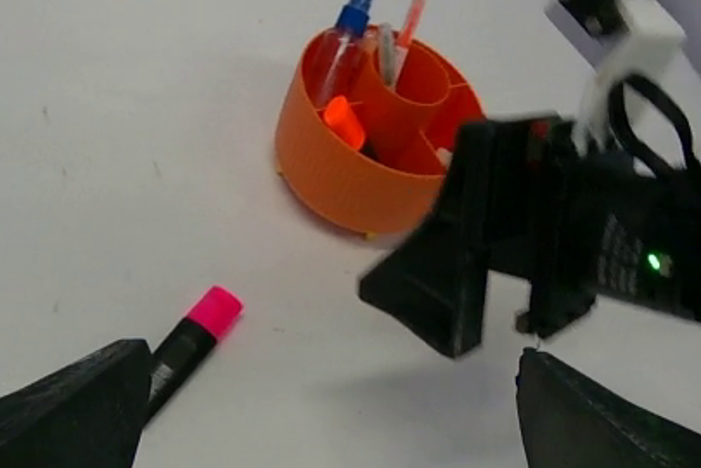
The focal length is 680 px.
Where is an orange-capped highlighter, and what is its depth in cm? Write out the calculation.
Pixel: (340, 117)
Opposite edges: (329, 104), (364, 139)
Size in pixels = sqrt((364 - 329)**2 + (139 - 104)**2) = 49 px
Actual size ~ 3.4 cm
Distance = focal length * actual size / size in pixels = 680 * 3.4 / 49 = 47.2 cm
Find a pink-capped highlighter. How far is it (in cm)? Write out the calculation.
Pixel: (180, 354)
Opposite edges: (166, 336), (199, 365)
Size in pixels = sqrt((199 - 166)**2 + (365 - 336)**2) = 44 px
Actual size ~ 2.7 cm
Distance = focal length * actual size / size in pixels = 680 * 2.7 / 44 = 41.7 cm
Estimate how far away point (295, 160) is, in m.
0.493
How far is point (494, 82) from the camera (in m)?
0.712
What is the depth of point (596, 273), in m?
0.283
